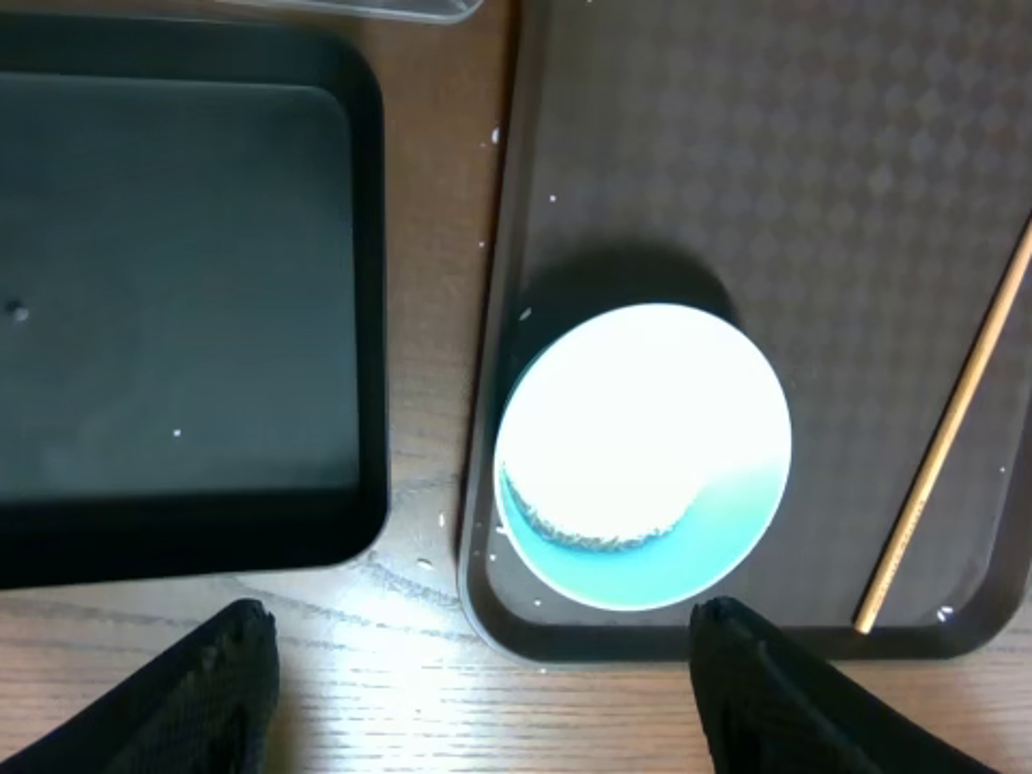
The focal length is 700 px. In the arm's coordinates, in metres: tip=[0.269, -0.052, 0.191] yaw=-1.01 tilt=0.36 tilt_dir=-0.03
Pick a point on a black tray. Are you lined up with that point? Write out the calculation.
Black tray: at (781, 158)
Where the gripper would land: (379, 406)
Gap right in the image ≈ 0.176 m
Gap up in the image ≈ 0.101 m
Image right, in the arm's axes = (cos(yaw), sin(yaw)) = (cos(-1.01), sin(-1.01)) = (0.532, -0.847)
Image up, in the arm's axes = (-sin(yaw), cos(yaw)) = (0.847, 0.532)
Move = gap right * image right + gap up * image up = 0.176 * (0.532, -0.847) + 0.101 * (0.847, 0.532) = (0.179, -0.095) m
Goal = tip + move = (0.269, -0.052) + (0.179, -0.095) = (0.448, -0.147) m
Length of the move = sqrt(0.179^2 + (-0.095)^2) = 0.203 m
Lined up (within 0.02 m)? 0.203 >= 0.02, so no
